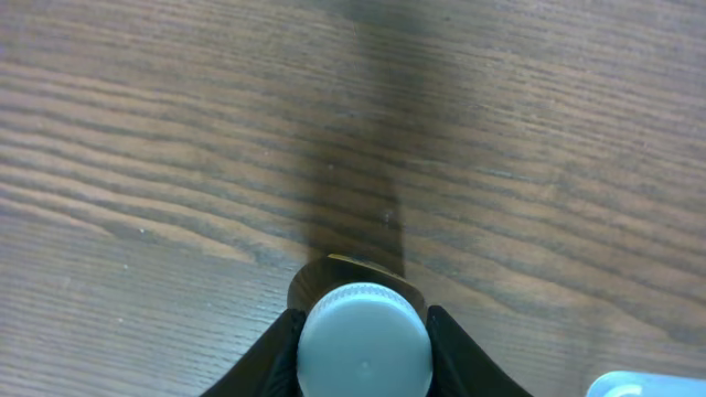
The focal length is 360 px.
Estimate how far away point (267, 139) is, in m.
0.193
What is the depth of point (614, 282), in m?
0.189
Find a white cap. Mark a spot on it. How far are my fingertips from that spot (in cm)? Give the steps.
Where the fingertips would meet: at (352, 326), depth: about 9.5 cm
White cap: at (364, 356), depth: about 7.4 cm
Forward = object depth - fingertip depth = 7.4 - 9.5 = -2.1 cm
Right of the fingertips: about 0.3 cm
Down from the fingertips: about -0.1 cm
Total distance = sqrt(forward^2 + right^2 + down^2) = sqrt((-2.1)^2 + 0.3^2 + (-0.1)^2) = 2.1 cm
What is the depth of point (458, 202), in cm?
19.2
